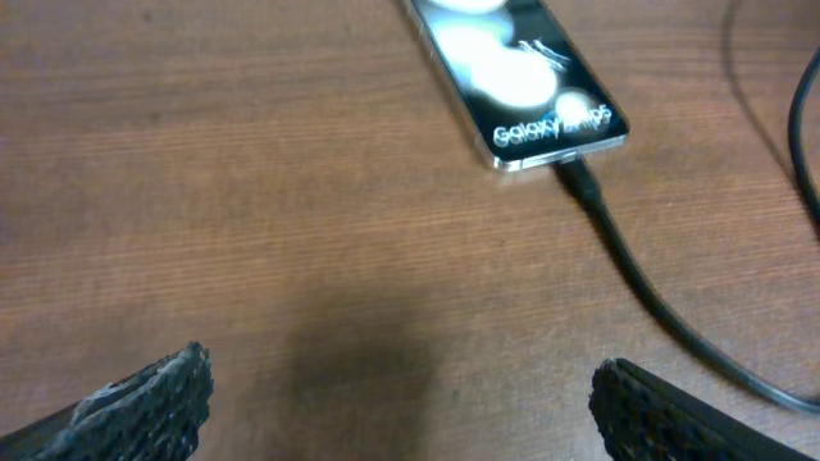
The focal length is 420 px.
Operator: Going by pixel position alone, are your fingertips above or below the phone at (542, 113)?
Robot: below
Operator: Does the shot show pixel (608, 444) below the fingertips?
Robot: yes
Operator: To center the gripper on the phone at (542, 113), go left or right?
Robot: right
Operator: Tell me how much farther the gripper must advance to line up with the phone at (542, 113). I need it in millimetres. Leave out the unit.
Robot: 116
